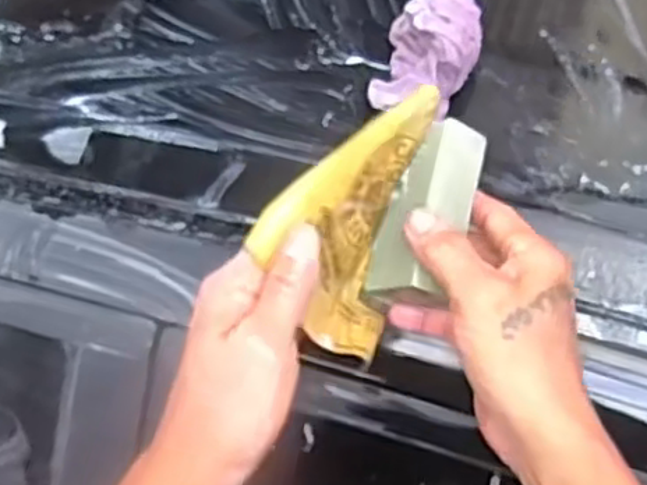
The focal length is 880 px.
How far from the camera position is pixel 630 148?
0.66m

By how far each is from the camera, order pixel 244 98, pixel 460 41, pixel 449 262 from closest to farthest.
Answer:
pixel 449 262
pixel 460 41
pixel 244 98

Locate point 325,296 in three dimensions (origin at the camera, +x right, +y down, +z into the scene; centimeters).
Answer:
(0.1, 2.8, 46.8)

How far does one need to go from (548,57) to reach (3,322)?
48.8cm

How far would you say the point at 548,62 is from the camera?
694mm

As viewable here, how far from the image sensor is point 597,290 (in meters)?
0.62

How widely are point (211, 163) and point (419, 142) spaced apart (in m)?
0.24

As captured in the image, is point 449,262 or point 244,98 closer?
point 449,262

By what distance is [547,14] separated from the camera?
2.326 feet

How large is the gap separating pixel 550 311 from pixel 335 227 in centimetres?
11.6

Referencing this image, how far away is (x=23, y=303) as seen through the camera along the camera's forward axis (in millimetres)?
710

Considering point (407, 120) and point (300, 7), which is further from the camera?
point (300, 7)

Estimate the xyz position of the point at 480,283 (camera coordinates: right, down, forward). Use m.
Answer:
(0.075, 0.019, 0.418)

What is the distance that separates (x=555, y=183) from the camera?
0.65 m

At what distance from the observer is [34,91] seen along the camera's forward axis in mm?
734

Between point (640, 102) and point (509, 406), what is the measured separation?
0.36m

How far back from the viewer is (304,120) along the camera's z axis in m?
0.69

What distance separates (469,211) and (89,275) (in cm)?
33.4

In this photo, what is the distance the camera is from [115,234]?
2.242 feet

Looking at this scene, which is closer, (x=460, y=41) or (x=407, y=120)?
(x=407, y=120)

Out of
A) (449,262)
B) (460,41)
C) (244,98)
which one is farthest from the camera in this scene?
(244,98)

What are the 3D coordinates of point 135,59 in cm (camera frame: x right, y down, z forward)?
(-15.7, -15.4, 73.4)

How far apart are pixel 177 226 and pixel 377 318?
0.25 m
